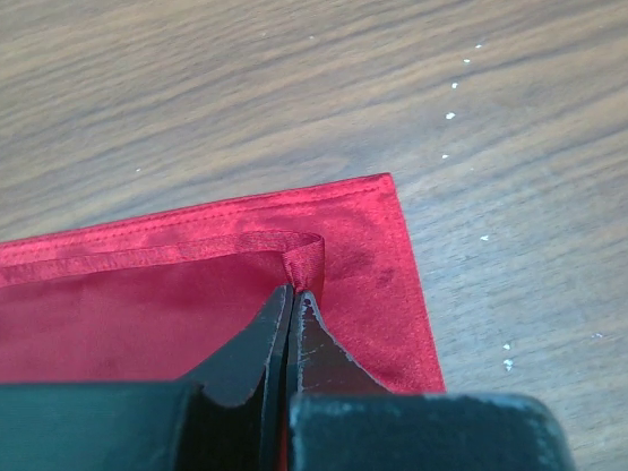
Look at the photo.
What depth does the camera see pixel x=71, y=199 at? 19.8 cm
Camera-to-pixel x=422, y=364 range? 18.0 cm
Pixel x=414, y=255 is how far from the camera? 18.5 cm
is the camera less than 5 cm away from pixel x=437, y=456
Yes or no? yes
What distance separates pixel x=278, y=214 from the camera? 19.0 cm
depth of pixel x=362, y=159 19.1 cm
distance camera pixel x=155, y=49 20.3 cm
